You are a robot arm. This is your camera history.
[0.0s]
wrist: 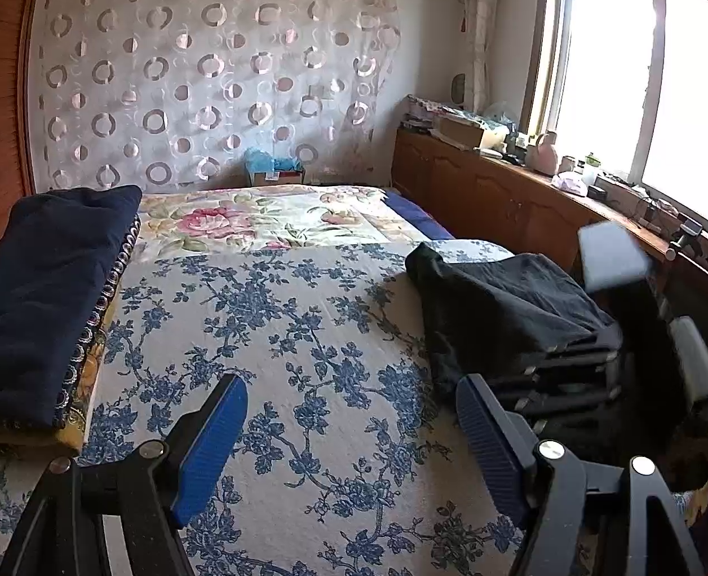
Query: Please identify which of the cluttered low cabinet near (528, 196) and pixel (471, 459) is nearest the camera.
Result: pixel (471, 459)
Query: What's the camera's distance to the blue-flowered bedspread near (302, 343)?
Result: about 28.9 centimeters
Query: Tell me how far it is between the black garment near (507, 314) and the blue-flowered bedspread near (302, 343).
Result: about 18.6 centimeters
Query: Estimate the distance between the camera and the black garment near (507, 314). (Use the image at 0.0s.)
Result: about 30.0 centimeters
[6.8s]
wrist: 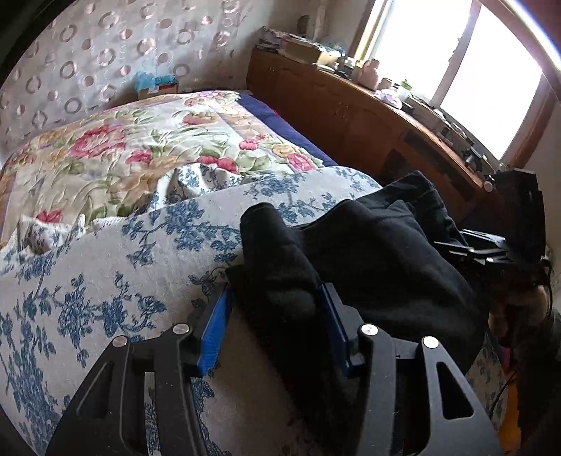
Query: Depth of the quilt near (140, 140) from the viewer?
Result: about 62.0 centimeters
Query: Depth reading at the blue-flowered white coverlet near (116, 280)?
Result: about 11.2 centimeters
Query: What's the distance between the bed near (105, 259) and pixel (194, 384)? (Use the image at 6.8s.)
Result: about 10.3 centimeters
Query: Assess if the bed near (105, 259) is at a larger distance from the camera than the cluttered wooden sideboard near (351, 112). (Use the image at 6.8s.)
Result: nope
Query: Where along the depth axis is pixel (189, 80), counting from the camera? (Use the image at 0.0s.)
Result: about 148.8 centimeters
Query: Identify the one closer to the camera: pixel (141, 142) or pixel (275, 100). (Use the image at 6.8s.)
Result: pixel (141, 142)
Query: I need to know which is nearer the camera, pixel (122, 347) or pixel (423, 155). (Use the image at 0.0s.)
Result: pixel (122, 347)
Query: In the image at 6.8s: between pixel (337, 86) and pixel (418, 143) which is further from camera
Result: pixel (337, 86)
